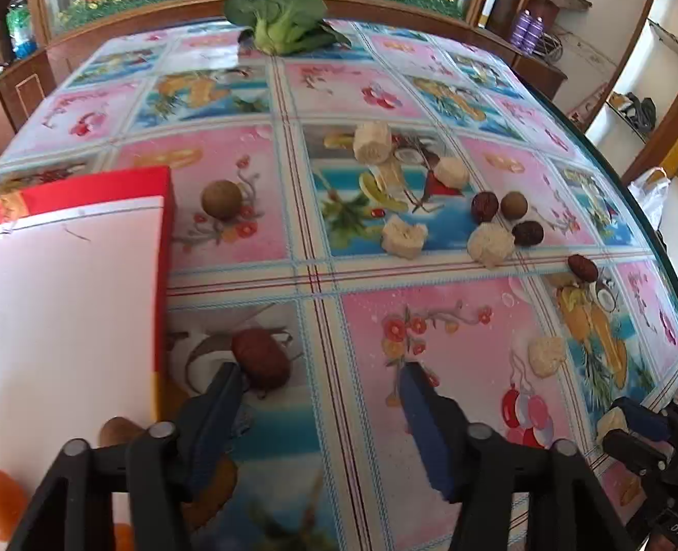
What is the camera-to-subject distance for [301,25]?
29.3cm

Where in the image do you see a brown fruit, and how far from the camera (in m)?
(117,431), 0.082 m

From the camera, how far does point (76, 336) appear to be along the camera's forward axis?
10.9 cm

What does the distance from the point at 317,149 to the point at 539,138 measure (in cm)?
32.3

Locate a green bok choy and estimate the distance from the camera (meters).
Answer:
(286,23), 0.281 meters

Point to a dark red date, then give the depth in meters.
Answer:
[260, 359], 0.119 meters

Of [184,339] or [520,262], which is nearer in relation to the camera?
[184,339]

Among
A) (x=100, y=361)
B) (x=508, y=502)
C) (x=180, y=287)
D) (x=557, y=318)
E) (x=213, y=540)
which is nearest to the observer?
(x=508, y=502)

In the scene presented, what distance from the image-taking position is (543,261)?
0.200 m

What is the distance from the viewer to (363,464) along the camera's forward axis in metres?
0.114

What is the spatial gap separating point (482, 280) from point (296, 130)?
0.171 meters

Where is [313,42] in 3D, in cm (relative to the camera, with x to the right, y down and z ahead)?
(-2.7, -29.4, 31.7)

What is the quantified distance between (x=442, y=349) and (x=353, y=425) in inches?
2.31

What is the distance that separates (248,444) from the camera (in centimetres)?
11.0

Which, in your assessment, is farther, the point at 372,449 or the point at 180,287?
the point at 180,287

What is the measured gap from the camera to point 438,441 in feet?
0.245

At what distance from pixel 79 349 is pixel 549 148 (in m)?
0.495

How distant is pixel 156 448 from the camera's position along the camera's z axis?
6.1 centimetres

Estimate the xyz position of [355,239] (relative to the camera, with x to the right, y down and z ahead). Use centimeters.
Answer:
(0.9, -2.0, 17.5)

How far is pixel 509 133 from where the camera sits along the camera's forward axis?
30.6 centimetres

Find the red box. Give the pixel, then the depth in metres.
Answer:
[163,238], 0.130 metres
